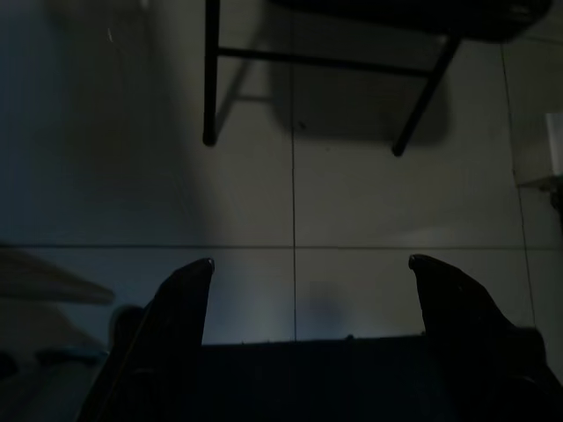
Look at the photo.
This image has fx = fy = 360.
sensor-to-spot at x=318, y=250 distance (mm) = 737
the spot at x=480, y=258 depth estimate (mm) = 836
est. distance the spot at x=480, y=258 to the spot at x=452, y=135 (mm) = 300
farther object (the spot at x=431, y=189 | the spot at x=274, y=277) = spot at x=431, y=189
